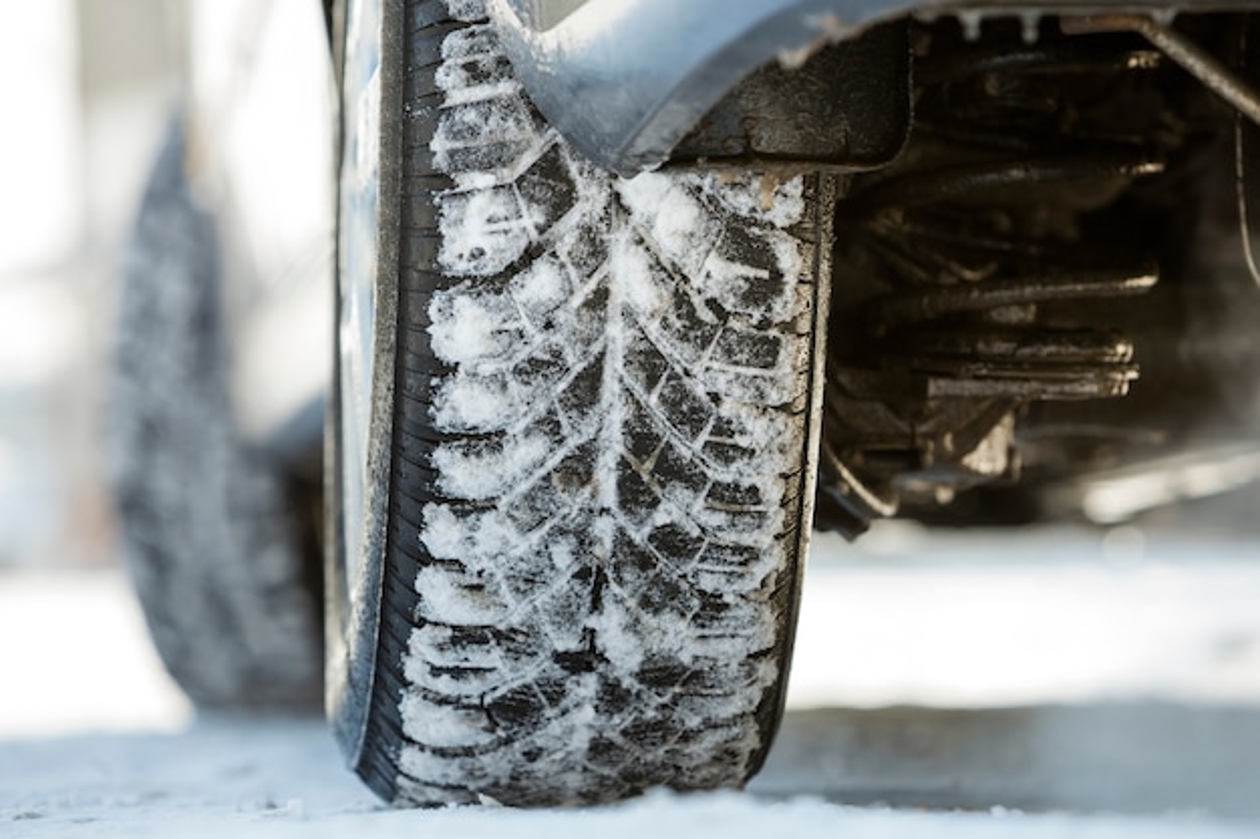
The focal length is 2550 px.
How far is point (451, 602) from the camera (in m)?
1.550
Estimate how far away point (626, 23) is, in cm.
138.4
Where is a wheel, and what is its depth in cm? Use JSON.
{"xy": [204, 477], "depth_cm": 243.7}
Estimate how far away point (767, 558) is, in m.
1.550
